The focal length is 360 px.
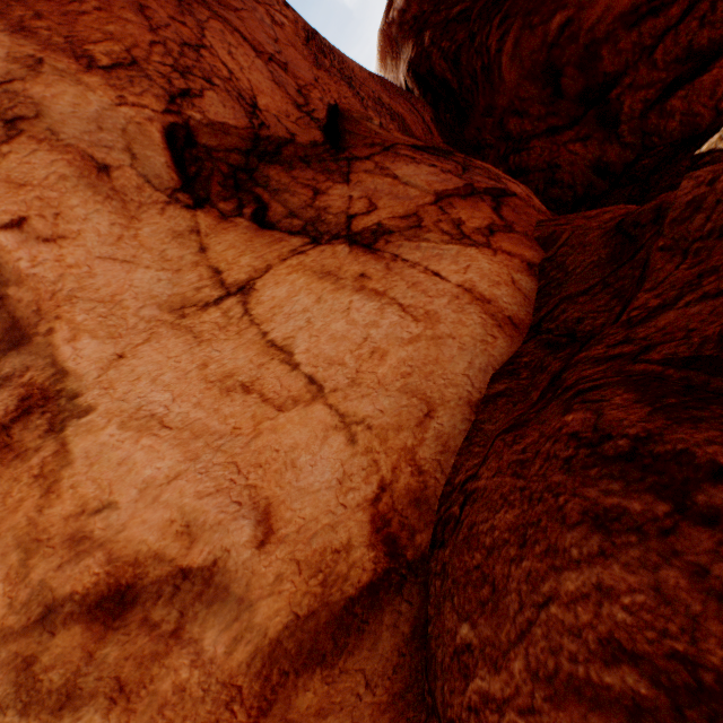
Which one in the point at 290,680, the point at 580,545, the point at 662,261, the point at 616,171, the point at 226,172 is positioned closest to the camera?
the point at 580,545

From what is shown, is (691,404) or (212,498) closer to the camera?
(691,404)

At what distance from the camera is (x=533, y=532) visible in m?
1.97

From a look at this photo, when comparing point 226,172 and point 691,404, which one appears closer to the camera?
point 691,404

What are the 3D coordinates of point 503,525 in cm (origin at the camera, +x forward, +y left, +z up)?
(226, -89, -103)

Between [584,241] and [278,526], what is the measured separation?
4548 mm

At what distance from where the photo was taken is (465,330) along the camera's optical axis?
157 inches

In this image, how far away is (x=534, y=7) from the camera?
35.0ft

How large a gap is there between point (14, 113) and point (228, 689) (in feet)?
20.7

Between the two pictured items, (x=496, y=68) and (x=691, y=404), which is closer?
(x=691, y=404)

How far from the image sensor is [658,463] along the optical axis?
1.52 m

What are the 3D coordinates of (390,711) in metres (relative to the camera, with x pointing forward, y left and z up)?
(3.13, -0.25, -3.02)

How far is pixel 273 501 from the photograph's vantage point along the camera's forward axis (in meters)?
3.21

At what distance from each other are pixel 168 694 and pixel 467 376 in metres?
3.81

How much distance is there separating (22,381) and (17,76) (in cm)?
379

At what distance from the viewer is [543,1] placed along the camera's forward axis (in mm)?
10492

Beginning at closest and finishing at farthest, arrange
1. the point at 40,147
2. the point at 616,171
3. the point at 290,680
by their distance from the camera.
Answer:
the point at 290,680, the point at 40,147, the point at 616,171

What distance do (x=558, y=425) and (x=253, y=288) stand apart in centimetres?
333

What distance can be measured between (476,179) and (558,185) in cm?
896

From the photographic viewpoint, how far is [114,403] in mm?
3381

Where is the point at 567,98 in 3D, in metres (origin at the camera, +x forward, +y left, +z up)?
(10.98, -6.26, 7.98)

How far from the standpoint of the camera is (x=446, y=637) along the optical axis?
2691 millimetres

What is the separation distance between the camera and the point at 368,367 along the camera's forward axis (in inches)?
147
